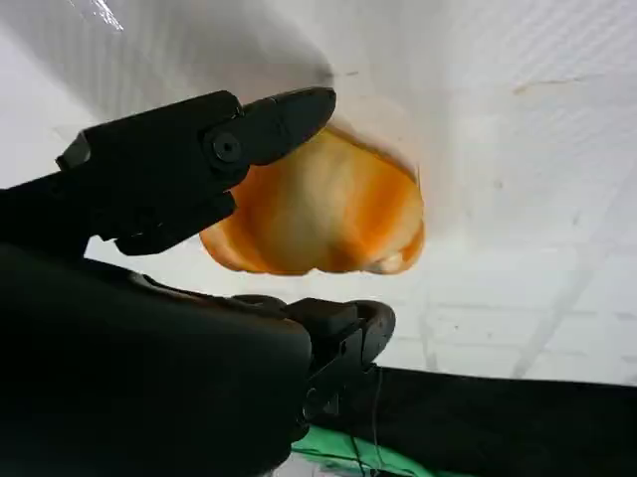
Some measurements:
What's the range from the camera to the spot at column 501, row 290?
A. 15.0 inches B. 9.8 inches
B. 9.8 inches
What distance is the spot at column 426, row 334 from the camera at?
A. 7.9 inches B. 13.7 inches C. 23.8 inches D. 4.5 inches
B. 13.7 inches
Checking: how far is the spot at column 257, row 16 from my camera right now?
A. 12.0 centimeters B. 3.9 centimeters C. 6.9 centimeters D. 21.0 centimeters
A. 12.0 centimeters
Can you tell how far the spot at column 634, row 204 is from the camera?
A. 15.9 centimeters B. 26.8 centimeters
A. 15.9 centimeters
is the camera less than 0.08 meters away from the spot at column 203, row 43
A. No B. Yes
A. No
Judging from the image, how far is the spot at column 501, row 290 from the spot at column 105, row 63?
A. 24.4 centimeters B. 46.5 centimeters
A. 24.4 centimeters
